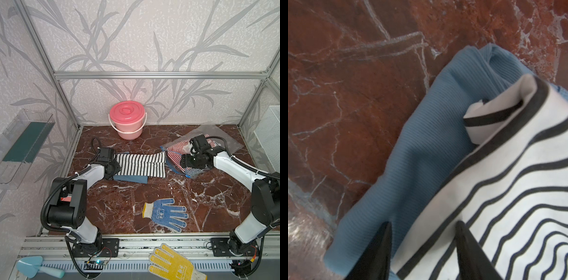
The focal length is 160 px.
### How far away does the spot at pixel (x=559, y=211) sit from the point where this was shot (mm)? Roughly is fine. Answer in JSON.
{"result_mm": 107}

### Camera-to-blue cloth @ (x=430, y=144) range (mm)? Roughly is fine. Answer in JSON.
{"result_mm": 103}

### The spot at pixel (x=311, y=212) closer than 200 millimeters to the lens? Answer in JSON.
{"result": true}

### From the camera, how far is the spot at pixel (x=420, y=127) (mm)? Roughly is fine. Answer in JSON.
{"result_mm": 102}

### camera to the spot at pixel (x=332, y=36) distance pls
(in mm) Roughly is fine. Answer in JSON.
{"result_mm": 101}

